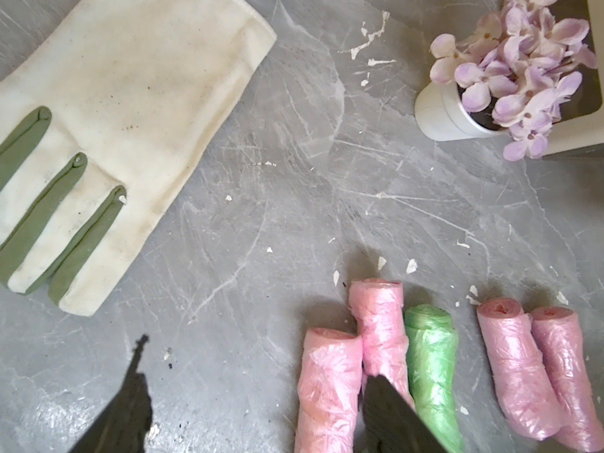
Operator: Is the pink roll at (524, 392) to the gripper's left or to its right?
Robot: right
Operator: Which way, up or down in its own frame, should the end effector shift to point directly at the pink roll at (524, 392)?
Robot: down
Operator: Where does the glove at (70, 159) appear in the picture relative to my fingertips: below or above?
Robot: above
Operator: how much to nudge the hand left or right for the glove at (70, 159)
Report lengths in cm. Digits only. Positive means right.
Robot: -12.5
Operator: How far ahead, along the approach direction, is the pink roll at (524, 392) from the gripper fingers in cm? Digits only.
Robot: 12.6
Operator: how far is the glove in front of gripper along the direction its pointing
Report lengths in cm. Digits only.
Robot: 16.6
